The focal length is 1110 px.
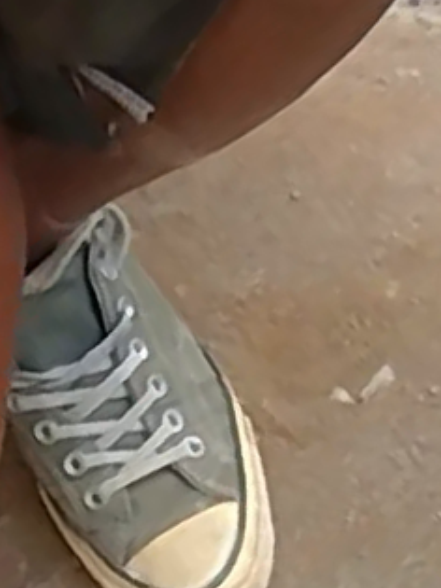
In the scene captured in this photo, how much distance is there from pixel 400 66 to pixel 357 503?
29.4cm

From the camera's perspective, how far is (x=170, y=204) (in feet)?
2.116

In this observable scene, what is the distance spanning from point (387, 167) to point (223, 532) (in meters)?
0.261

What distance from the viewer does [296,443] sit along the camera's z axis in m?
0.563

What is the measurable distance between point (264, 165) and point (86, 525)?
9.91 inches

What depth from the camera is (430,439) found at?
0.562 meters

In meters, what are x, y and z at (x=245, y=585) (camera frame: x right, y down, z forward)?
(0.011, 0.131, 0.492)

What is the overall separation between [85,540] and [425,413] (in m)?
0.186

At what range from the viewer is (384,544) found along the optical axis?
20.94 inches

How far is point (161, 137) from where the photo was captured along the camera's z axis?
341mm

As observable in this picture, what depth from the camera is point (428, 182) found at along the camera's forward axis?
64.5cm

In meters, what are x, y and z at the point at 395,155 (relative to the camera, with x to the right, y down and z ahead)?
(0.104, -0.082, 0.656)

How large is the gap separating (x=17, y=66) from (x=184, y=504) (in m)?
0.253

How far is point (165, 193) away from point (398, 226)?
0.446 ft

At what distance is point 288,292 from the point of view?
61.1 centimetres

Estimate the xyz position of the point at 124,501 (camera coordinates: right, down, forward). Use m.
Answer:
(-0.043, 0.094, 0.505)

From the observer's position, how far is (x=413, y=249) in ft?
2.035

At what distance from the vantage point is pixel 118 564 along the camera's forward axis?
502mm
